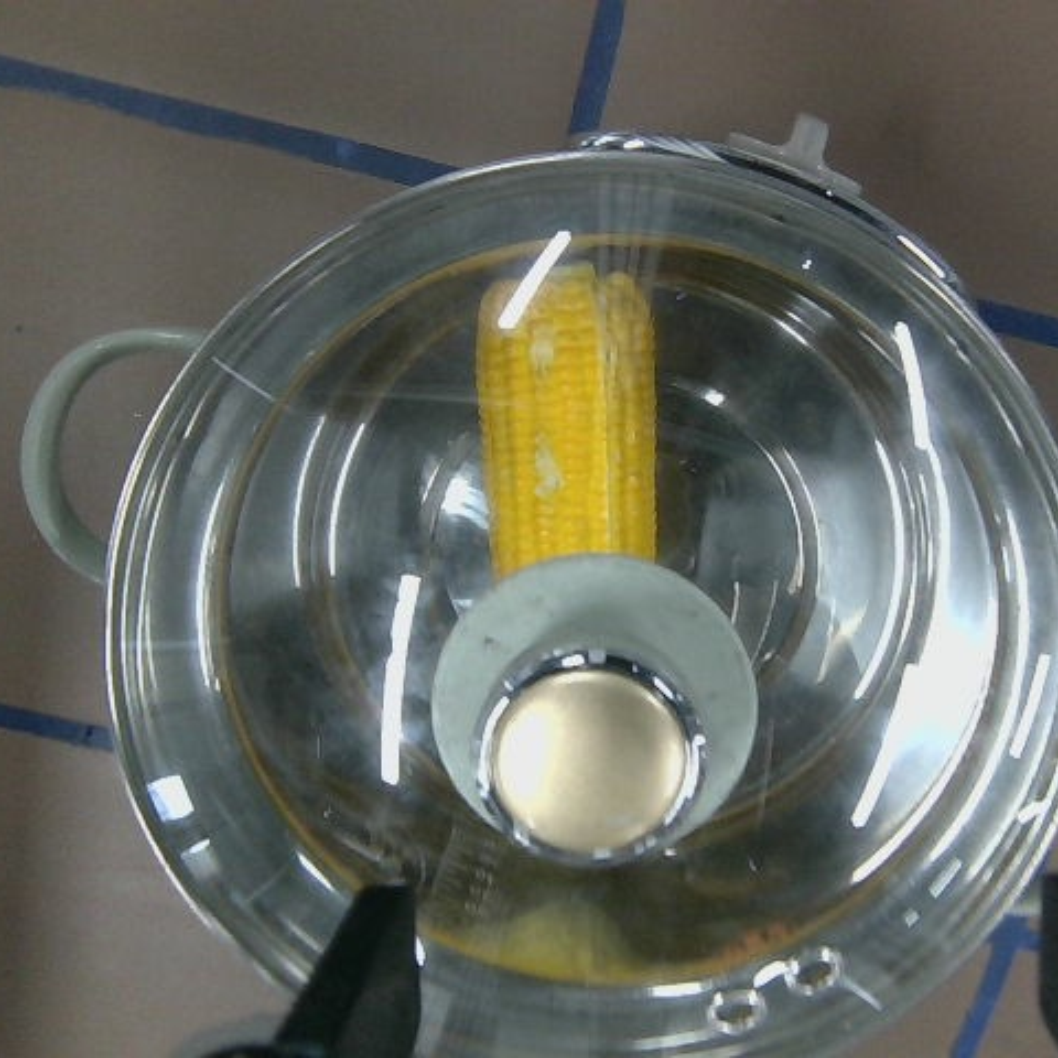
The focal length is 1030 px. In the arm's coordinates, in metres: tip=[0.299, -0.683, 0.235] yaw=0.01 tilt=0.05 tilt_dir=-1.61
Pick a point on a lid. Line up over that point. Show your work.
Lid: at (732, 772)
Where the gripper would land: (707, 795)
Offset right in the image ≈ 0.007 m
Offset up in the image ≈ -0.005 m (as if seen from straight overhead; perspective puts the point's pixel above the landing spot)
Image right, in the arm's axes = (cos(yaw), sin(yaw)) = (cos(0.01), sin(0.01)) = (1.000, 0.010)
Image up, in the arm's axes = (-sin(yaw), cos(yaw)) = (-0.010, 1.000)
Move = offset right × image right + offset up × image up = 0.007 × (1.000, 0.010) + (-0.005) × (-0.010, 1.000) = (0.007, -0.005) m
New position = tip + move = (0.299, -0.683) + (0.007, -0.005) = (0.306, -0.688) m
Length of the move = √(0.007² + (-0.005)²) = 0.009 m
Already lined up (within 0.02 m)? 0.009 < 0.02, so yes
